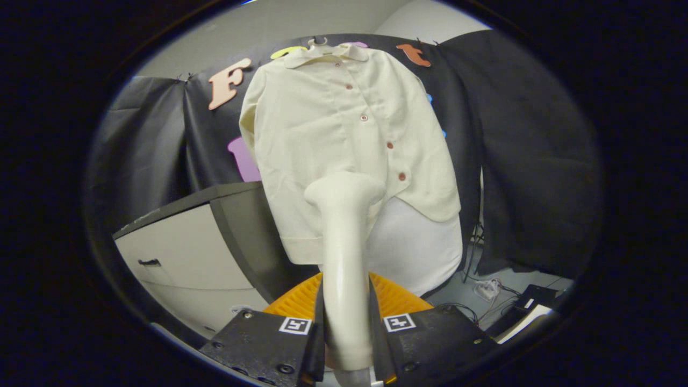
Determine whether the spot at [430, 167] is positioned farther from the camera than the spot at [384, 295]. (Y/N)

Y

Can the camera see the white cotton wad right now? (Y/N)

N

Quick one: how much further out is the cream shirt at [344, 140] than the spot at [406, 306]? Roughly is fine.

Roughly 23 cm

